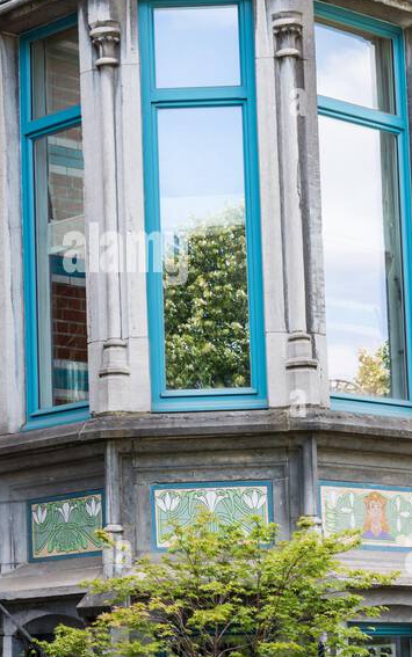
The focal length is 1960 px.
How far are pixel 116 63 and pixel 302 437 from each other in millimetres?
2224

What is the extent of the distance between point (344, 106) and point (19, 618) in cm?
342

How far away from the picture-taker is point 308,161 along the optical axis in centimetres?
1055

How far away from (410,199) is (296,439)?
2.03 metres

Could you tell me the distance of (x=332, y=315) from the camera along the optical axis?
1096cm

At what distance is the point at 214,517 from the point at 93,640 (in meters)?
1.07

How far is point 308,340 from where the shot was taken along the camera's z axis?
1027 centimetres

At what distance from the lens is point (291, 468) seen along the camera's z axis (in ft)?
33.5

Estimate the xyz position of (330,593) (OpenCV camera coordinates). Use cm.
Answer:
(64, 137, 1014)

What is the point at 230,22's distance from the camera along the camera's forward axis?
10787 millimetres

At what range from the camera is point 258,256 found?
1055cm

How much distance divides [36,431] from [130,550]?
0.91m

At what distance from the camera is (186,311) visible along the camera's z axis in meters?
10.5

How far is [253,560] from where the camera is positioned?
30.0ft

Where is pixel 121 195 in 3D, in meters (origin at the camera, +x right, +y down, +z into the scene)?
(-0.45, -0.70, 10.34)

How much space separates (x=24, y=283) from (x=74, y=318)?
390mm

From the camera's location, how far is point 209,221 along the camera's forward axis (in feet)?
34.7

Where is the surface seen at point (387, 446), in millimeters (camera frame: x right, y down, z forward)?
(984, 644, 10729)
